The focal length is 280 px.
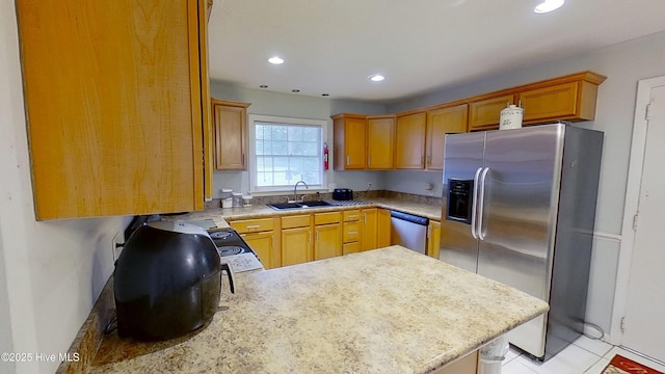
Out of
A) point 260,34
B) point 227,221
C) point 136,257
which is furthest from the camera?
point 227,221

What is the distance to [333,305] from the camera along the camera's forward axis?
1013 millimetres

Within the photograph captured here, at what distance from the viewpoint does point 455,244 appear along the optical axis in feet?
8.52

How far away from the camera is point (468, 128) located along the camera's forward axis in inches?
116

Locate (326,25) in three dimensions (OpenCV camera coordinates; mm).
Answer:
(-38, -1065, 1862)

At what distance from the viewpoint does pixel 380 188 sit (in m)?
4.59

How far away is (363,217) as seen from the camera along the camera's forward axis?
3684 mm

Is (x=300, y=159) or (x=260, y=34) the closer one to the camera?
(x=260, y=34)

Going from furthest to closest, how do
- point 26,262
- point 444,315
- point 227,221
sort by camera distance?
point 227,221 → point 444,315 → point 26,262

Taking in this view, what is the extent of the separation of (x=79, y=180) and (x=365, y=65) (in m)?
2.46

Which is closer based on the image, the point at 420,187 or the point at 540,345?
the point at 540,345

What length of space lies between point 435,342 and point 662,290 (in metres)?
2.39

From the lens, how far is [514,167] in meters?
2.10

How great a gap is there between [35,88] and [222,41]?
1.82 metres

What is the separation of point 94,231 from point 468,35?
237cm

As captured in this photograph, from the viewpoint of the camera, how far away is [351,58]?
2443 mm

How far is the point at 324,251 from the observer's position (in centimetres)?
347

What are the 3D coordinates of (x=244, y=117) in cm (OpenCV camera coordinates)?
(-101, -80, 326)

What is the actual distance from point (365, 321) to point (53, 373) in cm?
75

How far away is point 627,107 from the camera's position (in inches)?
84.1

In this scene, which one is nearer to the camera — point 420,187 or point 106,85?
point 106,85

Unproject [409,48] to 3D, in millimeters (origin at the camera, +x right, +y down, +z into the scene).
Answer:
(609, -1091, 2223)

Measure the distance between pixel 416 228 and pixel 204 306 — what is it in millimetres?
2680
